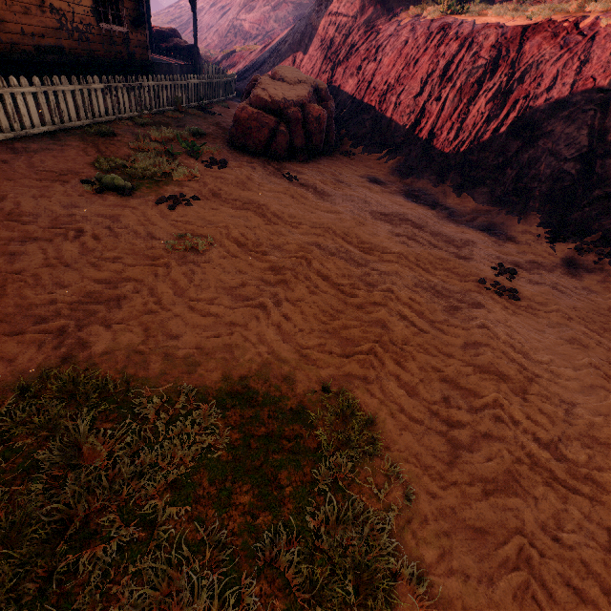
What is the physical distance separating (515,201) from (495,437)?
7.85 metres

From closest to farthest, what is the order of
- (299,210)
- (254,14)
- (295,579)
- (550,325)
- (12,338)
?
(295,579), (12,338), (550,325), (299,210), (254,14)

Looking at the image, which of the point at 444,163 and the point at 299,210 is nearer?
the point at 299,210

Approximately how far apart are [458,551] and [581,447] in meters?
1.90

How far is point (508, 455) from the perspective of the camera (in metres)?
2.76

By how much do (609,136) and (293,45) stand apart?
15.8 m

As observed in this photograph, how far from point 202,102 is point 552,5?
41.3 feet

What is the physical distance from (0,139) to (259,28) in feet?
150

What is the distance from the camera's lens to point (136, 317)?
124 inches

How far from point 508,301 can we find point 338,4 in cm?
1769

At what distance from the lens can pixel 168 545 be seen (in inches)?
66.3

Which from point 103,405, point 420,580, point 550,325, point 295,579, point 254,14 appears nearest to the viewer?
point 295,579

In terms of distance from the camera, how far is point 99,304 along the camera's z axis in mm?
3219

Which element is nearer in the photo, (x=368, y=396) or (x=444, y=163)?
(x=368, y=396)

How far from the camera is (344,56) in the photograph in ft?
46.2

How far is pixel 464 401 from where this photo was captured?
3182 mm

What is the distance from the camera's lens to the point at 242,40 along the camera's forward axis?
39.7m

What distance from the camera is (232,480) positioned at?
7.13 feet

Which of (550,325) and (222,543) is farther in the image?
(550,325)

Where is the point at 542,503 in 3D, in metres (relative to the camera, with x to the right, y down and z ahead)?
(1.94, 1.62, 2.50)

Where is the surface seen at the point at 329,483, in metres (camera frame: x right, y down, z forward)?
(0.18, 1.31, 2.25)

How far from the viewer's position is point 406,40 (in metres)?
11.8

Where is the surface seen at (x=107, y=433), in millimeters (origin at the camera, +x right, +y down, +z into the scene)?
(-1459, 946, 2250)
